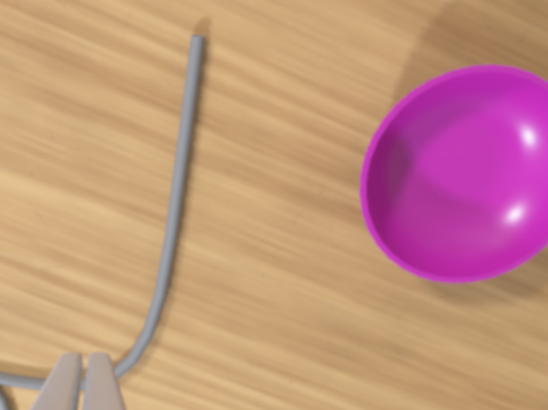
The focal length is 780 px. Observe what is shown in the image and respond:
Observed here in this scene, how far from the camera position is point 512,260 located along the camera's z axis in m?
0.402

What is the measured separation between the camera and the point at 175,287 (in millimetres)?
405

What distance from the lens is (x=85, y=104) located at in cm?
36.5

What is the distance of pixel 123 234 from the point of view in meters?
0.390

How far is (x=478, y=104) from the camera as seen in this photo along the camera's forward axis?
39.5 centimetres

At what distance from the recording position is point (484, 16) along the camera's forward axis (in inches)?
15.23

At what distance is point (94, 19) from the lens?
1.157ft

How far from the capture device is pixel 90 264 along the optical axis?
392mm
